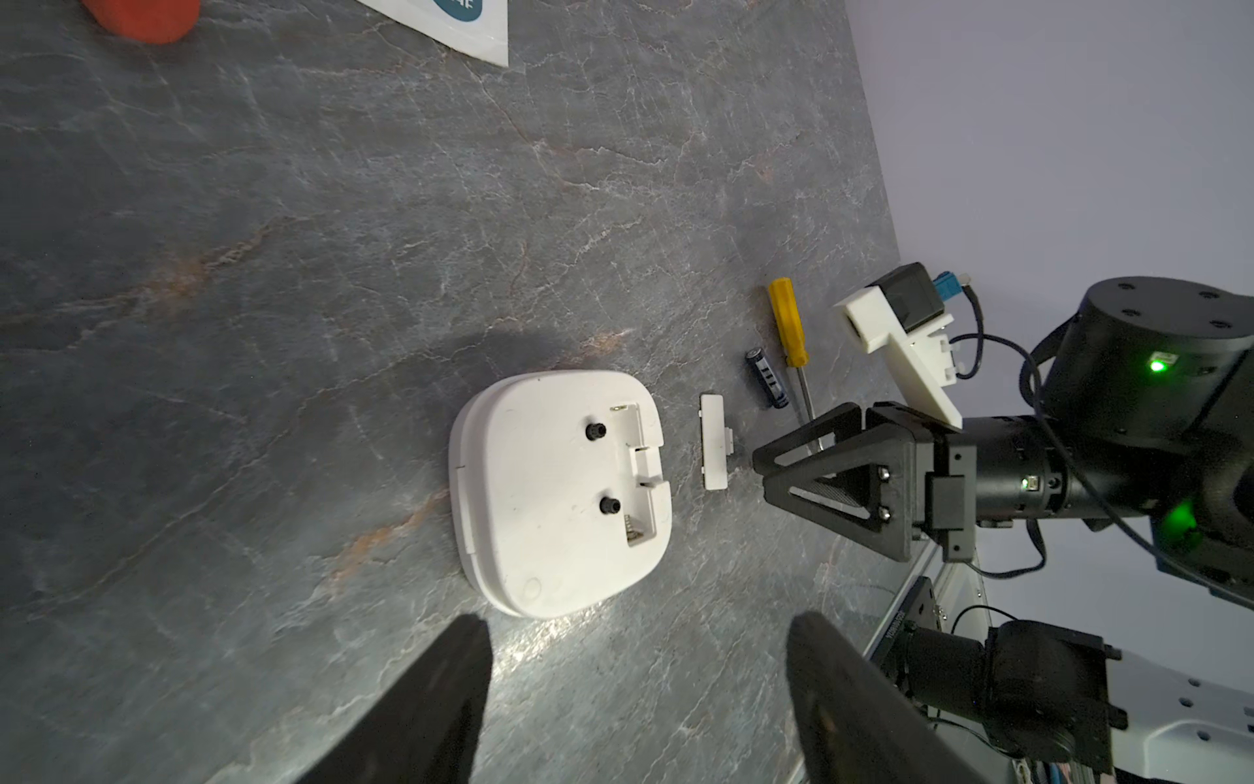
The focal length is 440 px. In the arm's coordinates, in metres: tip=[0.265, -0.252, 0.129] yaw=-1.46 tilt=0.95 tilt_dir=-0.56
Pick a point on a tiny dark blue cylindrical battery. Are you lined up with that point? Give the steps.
Tiny dark blue cylindrical battery: at (755, 357)
Where the gripper would land if lowered straight down: (476, 579)
Gap right in the image ≈ 0.200 m
Gap up in the image ≈ 0.118 m
Image right, in the arm's axes = (cos(yaw), sin(yaw)) = (cos(-1.46), sin(-1.46)) = (0.111, -0.994)
Image up, in the arm's axes = (-sin(yaw), cos(yaw)) = (0.994, 0.111)
Move = gap right × image right + gap up × image up = 0.200 × (0.111, -0.994) + 0.118 × (0.994, 0.111) = (0.139, -0.186) m
New position = tip + move = (0.265, -0.252) + (0.139, -0.186) = (0.404, -0.438) m
Distance to move = √(0.139² + (-0.186)²) = 0.232 m
Lined up (within 0.02 m)? 0.232 ≥ 0.02, so no
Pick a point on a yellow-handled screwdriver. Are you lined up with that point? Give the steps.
Yellow-handled screwdriver: at (781, 287)
Where the gripper would land if lowered straight down: (476, 579)
Gap right in the image ≈ 0.227 m
Gap up in the image ≈ 0.173 m
Image right, in the arm's axes = (cos(yaw), sin(yaw)) = (cos(-1.46), sin(-1.46)) = (0.111, -0.994)
Image up, in the arm's axes = (-sin(yaw), cos(yaw)) = (0.994, 0.111)
Move = gap right × image right + gap up × image up = 0.227 × (0.111, -0.994) + 0.173 × (0.994, 0.111) = (0.197, -0.206) m
New position = tip + move = (0.265, -0.252) + (0.197, -0.206) = (0.462, -0.458) m
Distance to move = √(0.197² + (-0.206)²) = 0.285 m
Lined up (within 0.02 m)? 0.285 ≥ 0.02, so no
